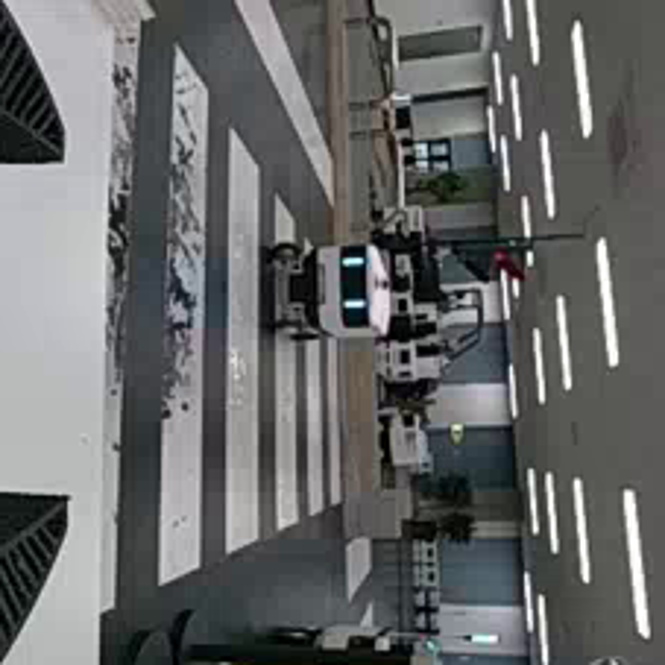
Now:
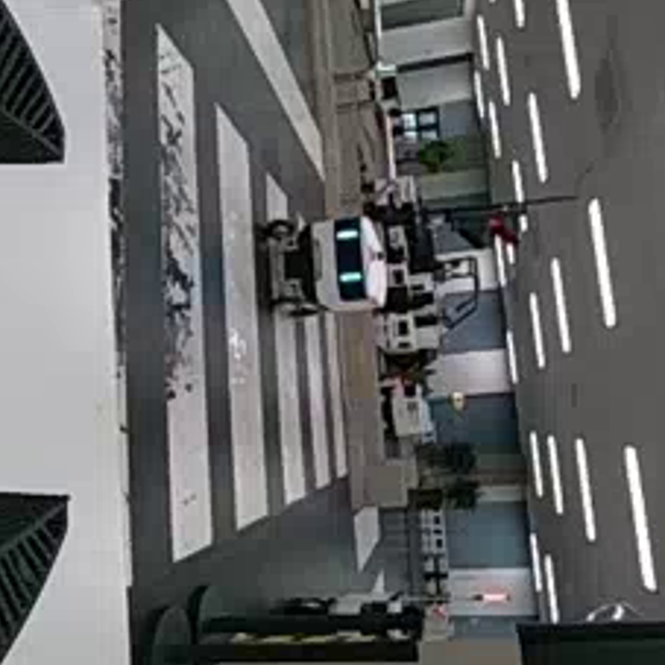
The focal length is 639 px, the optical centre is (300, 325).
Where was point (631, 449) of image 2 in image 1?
[629, 492]
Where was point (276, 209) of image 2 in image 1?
[284, 233]
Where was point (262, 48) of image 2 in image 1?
[279, 74]
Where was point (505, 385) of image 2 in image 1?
[504, 419]
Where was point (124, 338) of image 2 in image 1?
[122, 355]
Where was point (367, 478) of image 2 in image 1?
[361, 508]
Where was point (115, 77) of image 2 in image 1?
[130, 95]
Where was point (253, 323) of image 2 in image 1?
[254, 345]
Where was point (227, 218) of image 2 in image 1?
[233, 239]
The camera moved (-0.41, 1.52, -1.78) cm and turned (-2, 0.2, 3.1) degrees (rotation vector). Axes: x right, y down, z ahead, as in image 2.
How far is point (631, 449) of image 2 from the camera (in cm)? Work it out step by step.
Same point in image 1: (629, 492)
Lens distortion: small
Corrected for the turn = (629, 492) rotated by (2, -0.2, -3.1) degrees = (631, 450)
Parallax in y = 450 - 449 = 1 px, too small to triangulate
Depth ≈ 584.8 cm
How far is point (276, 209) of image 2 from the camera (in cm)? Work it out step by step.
Same point in image 1: (284, 233)
Lens distortion: small
Corrected for the turn = (284, 233) rotated by (2, -0.2, -3.1) degrees = (276, 211)
Parallax in y = 211 - 209 = 2 px, too small to triangulate
Depth ≈ 456.6 cm
